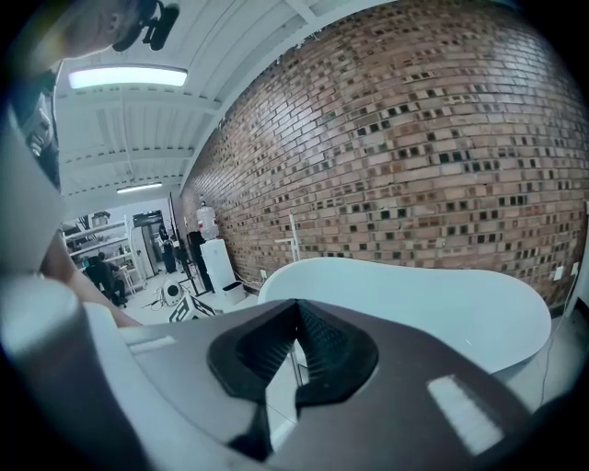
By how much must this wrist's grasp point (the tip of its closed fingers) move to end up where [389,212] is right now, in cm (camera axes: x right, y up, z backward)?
(50.7, 16.4, -56.0)

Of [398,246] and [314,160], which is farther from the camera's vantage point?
[314,160]

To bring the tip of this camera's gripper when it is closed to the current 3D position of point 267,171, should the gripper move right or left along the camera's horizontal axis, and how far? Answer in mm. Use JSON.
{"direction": "left", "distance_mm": 246}

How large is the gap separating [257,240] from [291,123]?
1127 millimetres

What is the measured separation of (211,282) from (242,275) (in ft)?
2.04

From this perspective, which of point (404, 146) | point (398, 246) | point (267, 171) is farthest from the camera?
point (267, 171)

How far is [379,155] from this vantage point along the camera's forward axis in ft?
2.03

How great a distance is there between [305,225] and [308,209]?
12.9cm

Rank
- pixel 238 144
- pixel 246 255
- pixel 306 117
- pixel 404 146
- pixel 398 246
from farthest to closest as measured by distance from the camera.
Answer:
pixel 246 255, pixel 238 144, pixel 306 117, pixel 398 246, pixel 404 146

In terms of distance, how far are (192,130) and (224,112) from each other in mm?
1119

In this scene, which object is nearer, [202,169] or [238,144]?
[238,144]

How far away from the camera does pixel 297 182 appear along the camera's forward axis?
97.4cm

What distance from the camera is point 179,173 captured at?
3.22 metres

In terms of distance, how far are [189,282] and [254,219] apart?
2499mm

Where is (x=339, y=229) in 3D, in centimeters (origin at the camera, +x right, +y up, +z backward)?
(27.2, 2.6, -87.2)

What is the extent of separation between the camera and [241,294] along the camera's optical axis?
1.70 metres

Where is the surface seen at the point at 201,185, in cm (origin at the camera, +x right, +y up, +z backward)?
(-178.8, 90.4, -223.3)

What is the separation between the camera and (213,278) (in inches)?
67.42

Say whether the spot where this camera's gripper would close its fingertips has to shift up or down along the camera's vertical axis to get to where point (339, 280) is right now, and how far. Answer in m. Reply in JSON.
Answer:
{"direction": "down", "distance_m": 0.228}

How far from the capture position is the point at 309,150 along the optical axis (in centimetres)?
85.3

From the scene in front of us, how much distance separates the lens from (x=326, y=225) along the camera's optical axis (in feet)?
3.03

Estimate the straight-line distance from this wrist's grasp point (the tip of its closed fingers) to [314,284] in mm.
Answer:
733

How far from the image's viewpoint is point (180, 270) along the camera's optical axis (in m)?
3.66

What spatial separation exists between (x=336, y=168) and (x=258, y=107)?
3.336 feet

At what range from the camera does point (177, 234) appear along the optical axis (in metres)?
1.67

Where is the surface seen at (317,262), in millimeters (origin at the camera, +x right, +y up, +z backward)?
(126, -182, -855)

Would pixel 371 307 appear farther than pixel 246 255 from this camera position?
No
